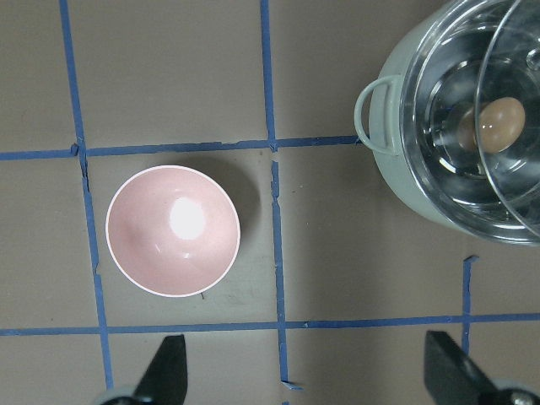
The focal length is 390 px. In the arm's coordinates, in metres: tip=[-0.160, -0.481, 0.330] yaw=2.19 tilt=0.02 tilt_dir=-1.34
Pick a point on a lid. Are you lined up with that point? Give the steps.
Lid: pixel (507, 97)
Going straight down, the gripper lands at: (290, 221)
Error right in the image ~ 0.221 m
Error up in the image ~ 0.135 m
Image right, in the arm's axes = (cos(yaw), sin(yaw)) = (cos(2.19), sin(2.19)) = (-0.580, 0.814)
Image up, in the arm's axes = (-sin(yaw), cos(yaw)) = (-0.814, -0.580)
Move = error right * image right + error up * image up = 0.221 * (-0.580, 0.814) + 0.135 * (-0.814, -0.580) = (-0.238, 0.102) m
Target = tip + move = (-0.160, -0.481) + (-0.238, 0.102) = (-0.398, -0.379) m
Length of the move = sqrt((-0.238)**2 + 0.102**2) = 0.259 m
Lined up (within 0.02 m)? 0.259 >= 0.02, so no
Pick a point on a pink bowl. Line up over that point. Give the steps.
Pink bowl: pixel (173, 224)
Going straight down, the gripper lands at: (290, 221)
Error right in the image ~ -0.148 m
Error up in the image ~ 0.001 m
Image right, in the arm's axes = (cos(yaw), sin(yaw)) = (cos(2.19), sin(2.19)) = (-0.580, 0.814)
Image up, in the arm's axes = (-sin(yaw), cos(yaw)) = (-0.814, -0.580)
Move = error right * image right + error up * image up = -0.148 * (-0.580, 0.814) + 0.001 * (-0.814, -0.580) = (0.085, -0.121) m
Target = tip + move = (-0.160, -0.481) + (0.085, -0.121) = (-0.075, -0.602) m
Length of the move = sqrt(0.085**2 + (-0.121)**2) = 0.148 m
Already lined up (within 0.02 m)? 0.148 >= 0.02, so no
